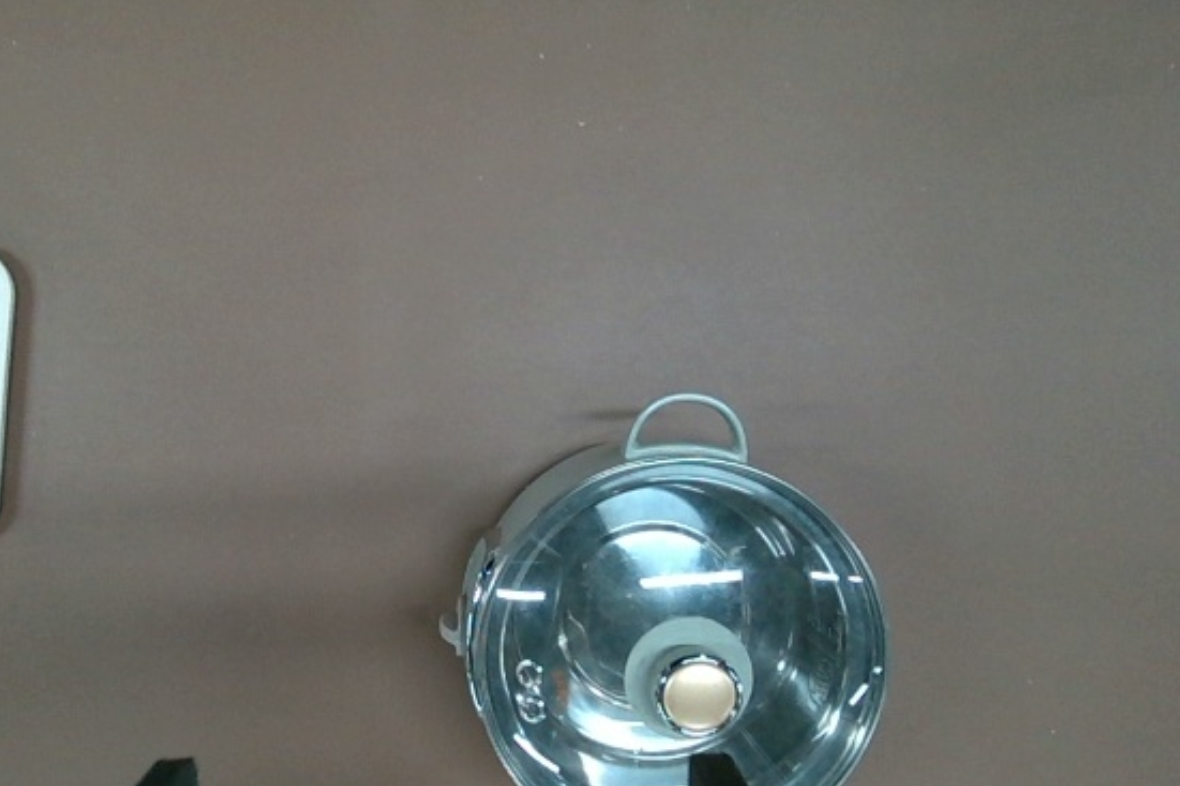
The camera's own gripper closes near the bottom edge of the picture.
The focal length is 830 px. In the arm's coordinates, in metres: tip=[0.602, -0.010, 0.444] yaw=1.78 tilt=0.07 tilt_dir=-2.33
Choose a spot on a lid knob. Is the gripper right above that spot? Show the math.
Lid knob: pixel (697, 690)
Spot straight below the gripper: (500, 524)
Gap right in the image ≈ 0.103 m
Gap up in the image ≈ -0.073 m
Image right, in the arm's axes = (cos(yaw), sin(yaw)) = (cos(1.78), sin(1.78)) = (-0.208, 0.978)
Image up, in the arm's axes = (-sin(yaw), cos(yaw)) = (-0.978, -0.208)
Move = gap right * image right + gap up * image up = 0.103 * (-0.208, 0.978) + (-0.073) * (-0.978, -0.208) = (0.050, 0.116) m
Target = tip + move = (0.602, -0.010) + (0.050, 0.116) = (0.652, 0.106) m
Length of the move = sqrt(0.050^2 + 0.116^2) = 0.126 m
Lined up (within 0.02 m)? 0.126 >= 0.02, so no
